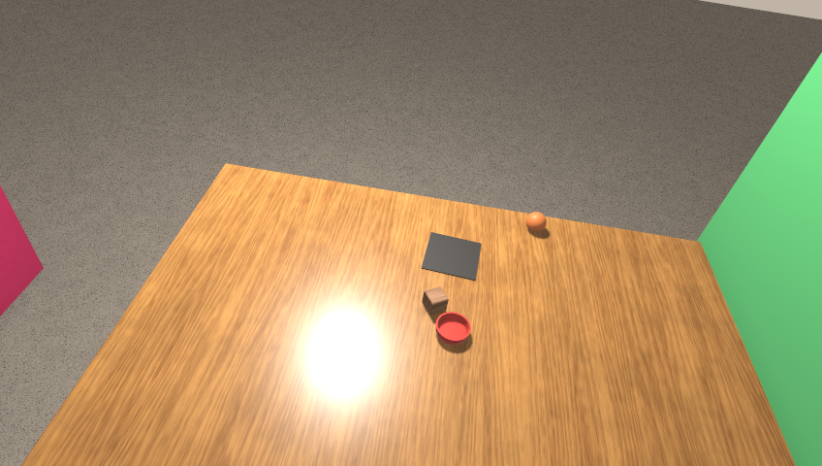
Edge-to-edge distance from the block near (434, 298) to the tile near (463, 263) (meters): 0.059 m
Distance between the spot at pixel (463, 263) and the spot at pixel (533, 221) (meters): 0.175 m
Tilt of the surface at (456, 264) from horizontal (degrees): 0°
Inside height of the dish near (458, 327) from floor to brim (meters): 0.013 m
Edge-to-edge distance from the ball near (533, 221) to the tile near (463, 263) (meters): 0.106 m
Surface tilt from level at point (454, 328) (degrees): 0°
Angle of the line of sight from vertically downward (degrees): 48°
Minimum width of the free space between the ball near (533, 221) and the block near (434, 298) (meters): 0.263 m
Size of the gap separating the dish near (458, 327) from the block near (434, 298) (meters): 0.014 m
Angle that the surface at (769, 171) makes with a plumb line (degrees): 0°
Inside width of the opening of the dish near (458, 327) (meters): 0.051 m
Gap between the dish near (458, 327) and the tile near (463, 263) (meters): 0.097 m
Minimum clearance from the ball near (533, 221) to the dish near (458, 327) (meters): 0.277 m
